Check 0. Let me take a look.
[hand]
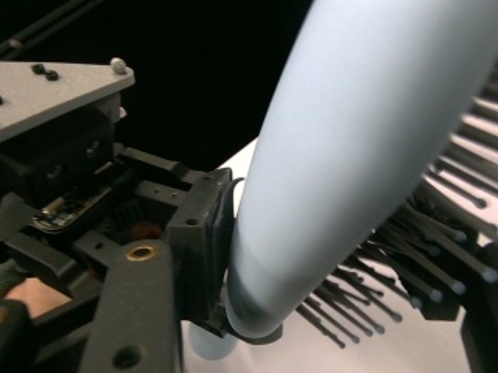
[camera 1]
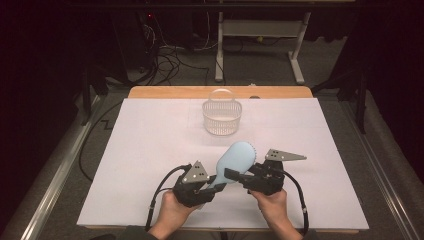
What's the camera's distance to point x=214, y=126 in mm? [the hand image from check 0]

1120 millimetres

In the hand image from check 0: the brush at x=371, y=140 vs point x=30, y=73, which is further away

point x=30, y=73

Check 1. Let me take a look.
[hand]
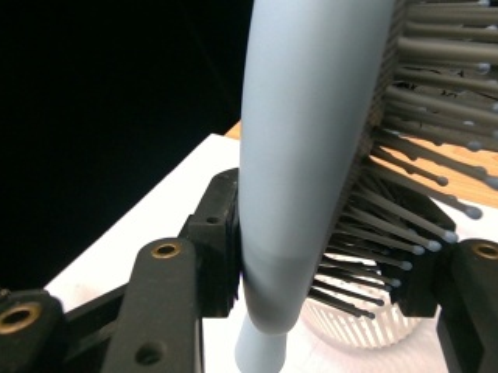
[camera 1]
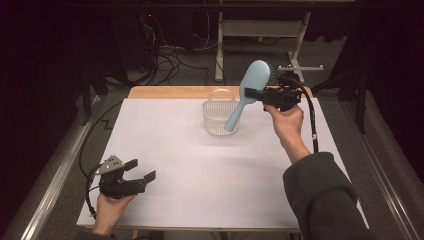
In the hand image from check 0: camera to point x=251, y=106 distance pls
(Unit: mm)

1162 millimetres

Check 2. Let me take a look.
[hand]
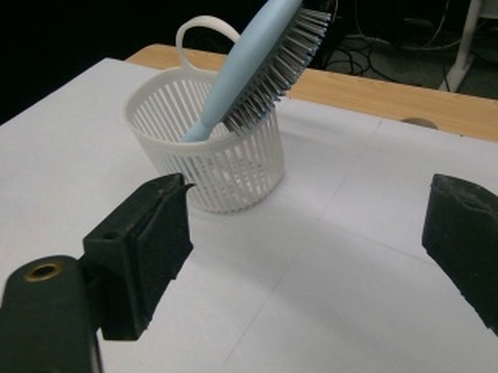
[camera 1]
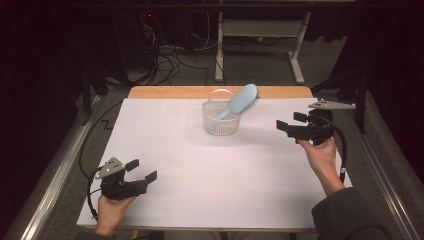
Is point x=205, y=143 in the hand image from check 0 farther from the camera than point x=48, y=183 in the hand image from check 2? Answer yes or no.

yes

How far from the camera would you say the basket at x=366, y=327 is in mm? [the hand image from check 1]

236 millimetres

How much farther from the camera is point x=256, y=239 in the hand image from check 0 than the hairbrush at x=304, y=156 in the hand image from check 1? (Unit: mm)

25 millimetres

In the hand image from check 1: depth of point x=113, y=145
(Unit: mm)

1150 millimetres

